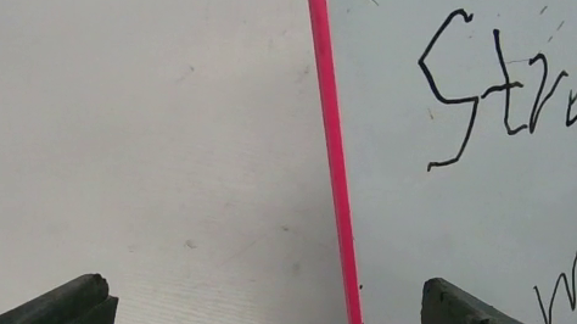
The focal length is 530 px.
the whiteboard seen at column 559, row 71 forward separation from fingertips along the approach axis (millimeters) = 135
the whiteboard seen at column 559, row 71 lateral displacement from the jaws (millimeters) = right by 135
